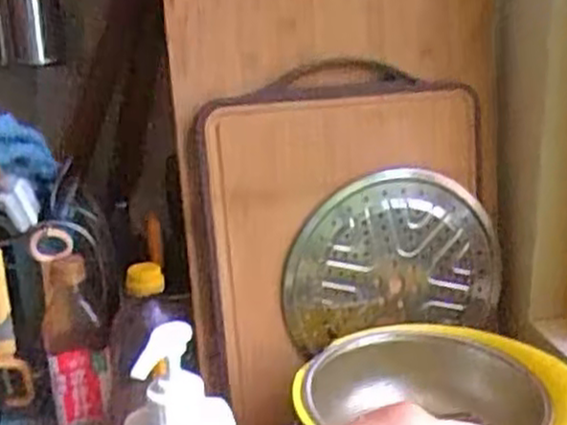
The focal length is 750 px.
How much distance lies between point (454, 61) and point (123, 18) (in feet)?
1.270

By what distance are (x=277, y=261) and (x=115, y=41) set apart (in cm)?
33.4

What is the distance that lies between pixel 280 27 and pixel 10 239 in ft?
1.206

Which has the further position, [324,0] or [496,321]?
[496,321]

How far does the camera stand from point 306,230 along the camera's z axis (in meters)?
0.806

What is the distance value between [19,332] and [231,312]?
23.2 cm

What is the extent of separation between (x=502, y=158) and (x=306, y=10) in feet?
1.007

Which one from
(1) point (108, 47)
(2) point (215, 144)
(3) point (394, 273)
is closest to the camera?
(2) point (215, 144)

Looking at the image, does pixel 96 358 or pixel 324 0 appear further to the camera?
pixel 96 358

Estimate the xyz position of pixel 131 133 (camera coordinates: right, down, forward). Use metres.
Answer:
(-0.202, -0.106, 1.035)

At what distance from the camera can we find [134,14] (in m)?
0.858

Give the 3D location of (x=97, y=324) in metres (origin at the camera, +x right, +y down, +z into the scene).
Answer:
(-0.200, 0.121, 0.838)

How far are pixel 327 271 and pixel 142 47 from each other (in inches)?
13.60

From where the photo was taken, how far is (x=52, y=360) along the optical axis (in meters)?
0.845

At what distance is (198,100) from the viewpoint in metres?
0.802

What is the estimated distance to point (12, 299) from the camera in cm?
85.3

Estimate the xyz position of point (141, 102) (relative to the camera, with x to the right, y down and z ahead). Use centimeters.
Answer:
(-17.9, -14.0, 98.2)

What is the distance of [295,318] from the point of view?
32.85 inches

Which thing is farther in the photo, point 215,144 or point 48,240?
point 48,240

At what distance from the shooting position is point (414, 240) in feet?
2.694

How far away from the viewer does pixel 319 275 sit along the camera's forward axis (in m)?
0.811

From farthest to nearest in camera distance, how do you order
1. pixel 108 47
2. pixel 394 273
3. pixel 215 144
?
pixel 108 47, pixel 394 273, pixel 215 144

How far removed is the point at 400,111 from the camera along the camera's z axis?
2.589ft
